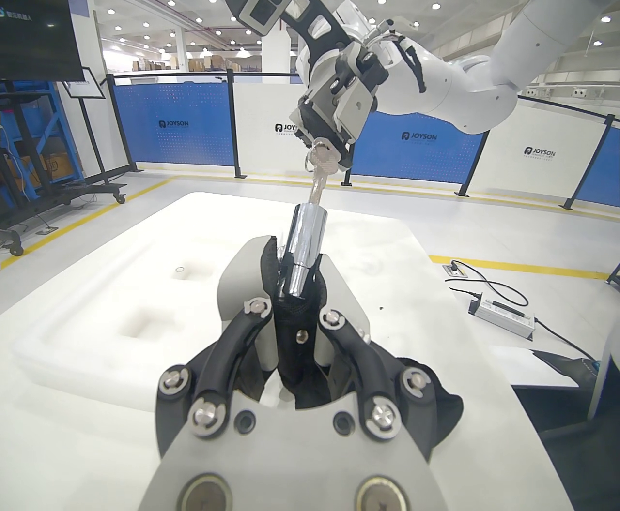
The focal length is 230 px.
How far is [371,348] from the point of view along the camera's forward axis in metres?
0.076

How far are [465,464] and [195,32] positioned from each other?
6.716 metres

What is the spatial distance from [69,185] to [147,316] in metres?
2.867

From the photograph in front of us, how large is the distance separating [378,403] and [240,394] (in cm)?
3.8

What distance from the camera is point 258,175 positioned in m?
3.150

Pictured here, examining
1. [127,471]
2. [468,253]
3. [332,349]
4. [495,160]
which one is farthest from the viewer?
[495,160]

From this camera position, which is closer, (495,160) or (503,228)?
(503,228)

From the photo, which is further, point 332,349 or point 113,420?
point 113,420

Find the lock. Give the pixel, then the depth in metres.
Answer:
[305,242], 0.116 metres

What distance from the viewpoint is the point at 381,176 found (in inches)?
114.29

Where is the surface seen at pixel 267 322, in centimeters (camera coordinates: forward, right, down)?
(8.3, -1.0, 2.2)

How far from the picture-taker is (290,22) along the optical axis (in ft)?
0.687

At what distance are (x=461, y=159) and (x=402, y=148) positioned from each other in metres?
0.731

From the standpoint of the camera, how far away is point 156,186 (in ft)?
8.917

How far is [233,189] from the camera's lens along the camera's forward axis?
8.873 ft

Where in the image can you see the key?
[321, 165]

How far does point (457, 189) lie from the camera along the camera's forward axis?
2.880 m

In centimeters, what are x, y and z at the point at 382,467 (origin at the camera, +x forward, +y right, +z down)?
(5.2, 2.1, 4.9)

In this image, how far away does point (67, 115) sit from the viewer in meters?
2.170
